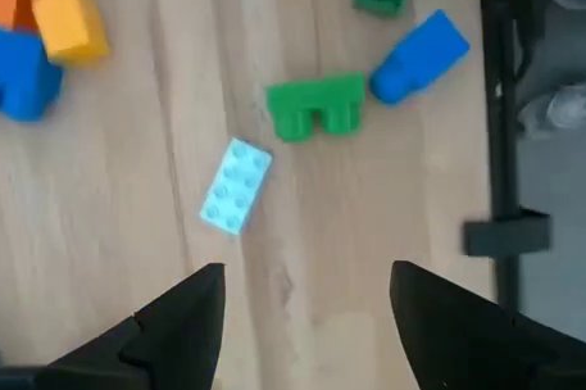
Which side of the photo, top or bottom, should a crop start from so that the green brick at (317, 107) disappears before the light blue brick at (236, 187)?
[A] bottom
[B] top
-> [B] top
If you crop this photo a little at a time from the bottom edge, which of the green brick at (317, 107) or the light blue brick at (236, 187) gets cut off first?
[A] the green brick
[B] the light blue brick
-> [B] the light blue brick
